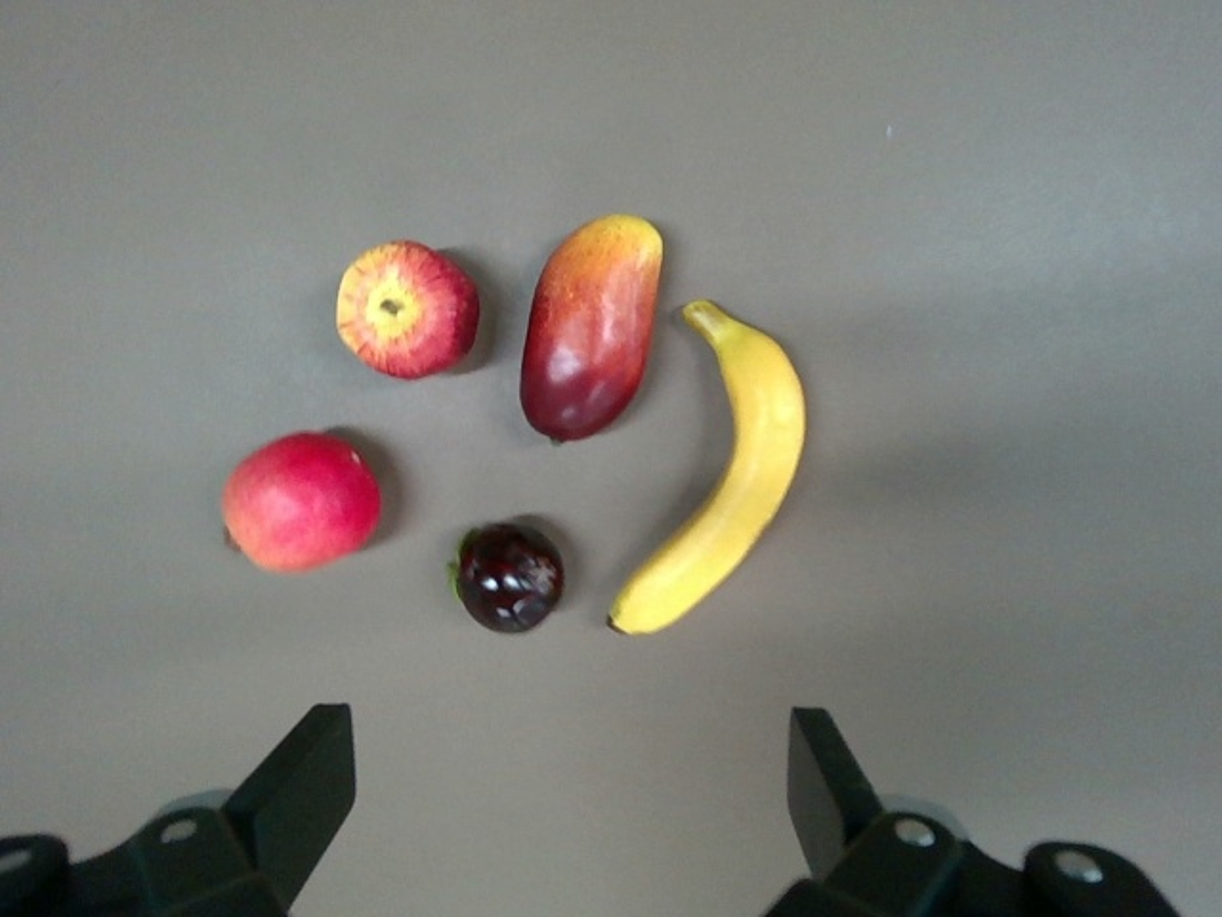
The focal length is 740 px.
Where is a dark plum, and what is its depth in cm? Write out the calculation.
Pixel: (510, 579)
Endpoints: (467, 535), (546, 615)
Size in the image = sqrt((546 - 467)^2 + (615 - 535)^2) = 112 px
Actual size ≈ 6.1 cm
Distance = focal length * actual size / size in the image = 740 * 6.1 / 112 = 40.3 cm
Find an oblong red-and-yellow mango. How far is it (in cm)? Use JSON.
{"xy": [594, 325], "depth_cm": 36.6}
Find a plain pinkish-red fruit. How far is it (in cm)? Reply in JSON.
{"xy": [302, 501], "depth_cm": 38.0}
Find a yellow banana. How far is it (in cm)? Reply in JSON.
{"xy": [730, 476], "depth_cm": 39.8}
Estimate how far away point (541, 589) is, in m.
0.398
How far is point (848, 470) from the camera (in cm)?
42.6
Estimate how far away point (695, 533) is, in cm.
40.1
